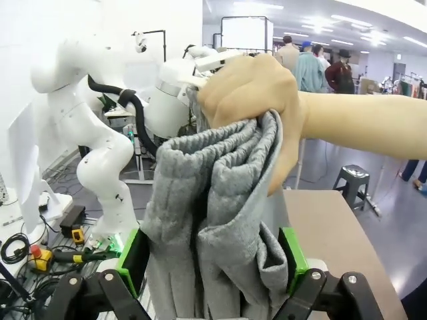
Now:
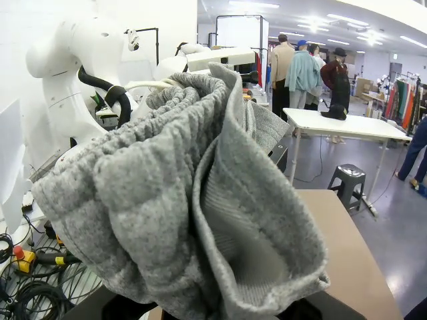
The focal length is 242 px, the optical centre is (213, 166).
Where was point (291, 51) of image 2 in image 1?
[296, 52]
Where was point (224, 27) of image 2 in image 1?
[229, 28]
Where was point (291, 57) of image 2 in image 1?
[296, 59]
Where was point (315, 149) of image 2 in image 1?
[320, 149]
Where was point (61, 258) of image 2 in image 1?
[79, 256]
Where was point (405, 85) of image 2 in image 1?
[408, 86]
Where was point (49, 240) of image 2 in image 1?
[65, 239]
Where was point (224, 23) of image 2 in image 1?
[229, 24]
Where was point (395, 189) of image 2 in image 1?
[398, 190]
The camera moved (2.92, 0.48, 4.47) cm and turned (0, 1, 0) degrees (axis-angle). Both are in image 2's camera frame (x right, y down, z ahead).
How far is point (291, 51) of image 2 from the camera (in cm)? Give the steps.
In image 1: (296, 52)
Lens distortion: too large to triangulate
Depth by eye ≈ 363.8 cm
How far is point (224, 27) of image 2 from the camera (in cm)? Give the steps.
In image 1: (229, 28)
Lens distortion: too large to triangulate
Depth by eye ≈ 423.1 cm
